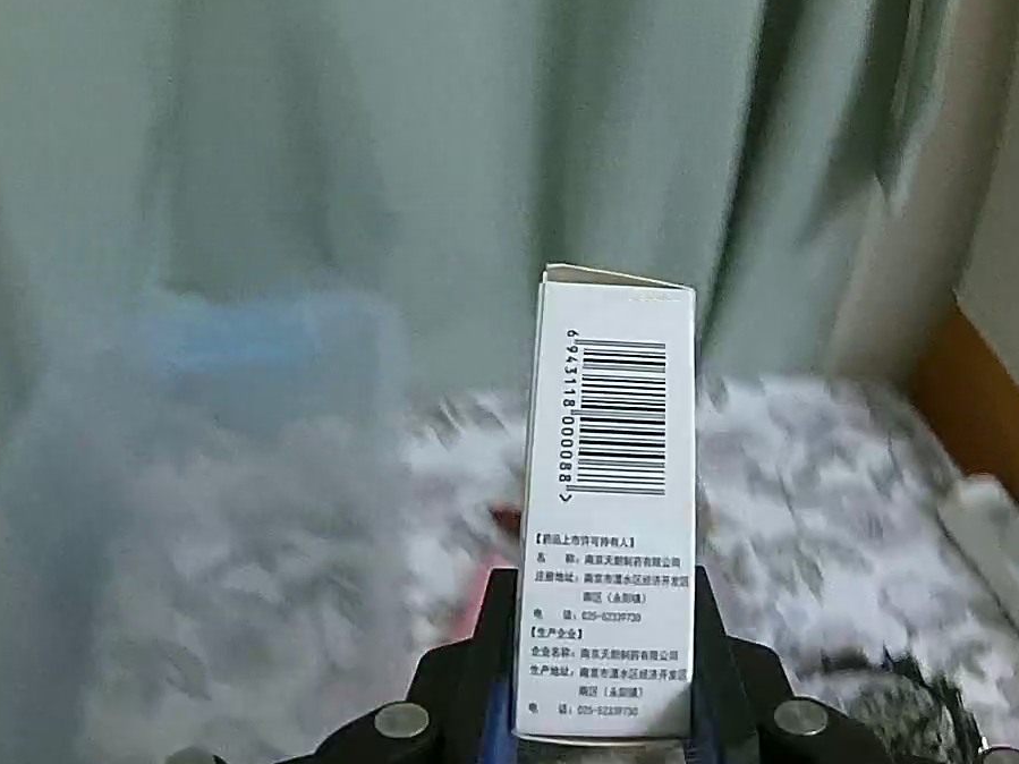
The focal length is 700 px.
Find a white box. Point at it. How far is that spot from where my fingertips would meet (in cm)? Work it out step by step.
Where the fingertips would meet: at (587, 589), depth ≈ 13.1 cm
White box: at (608, 492), depth ≈ 10.3 cm
Forward = object depth - fingertip depth = 10.3 - 13.1 = -2.8 cm
Right of the fingertips ≈ 0.3 cm
Down from the fingertips ≈ -2.2 cm
Total distance = √(forward² + right² + down²) = √((-2.8)² + 0.3² + (-2.2)²) = 3.6 cm
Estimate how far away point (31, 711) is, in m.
0.241
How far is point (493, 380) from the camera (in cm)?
53.7
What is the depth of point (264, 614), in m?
0.368
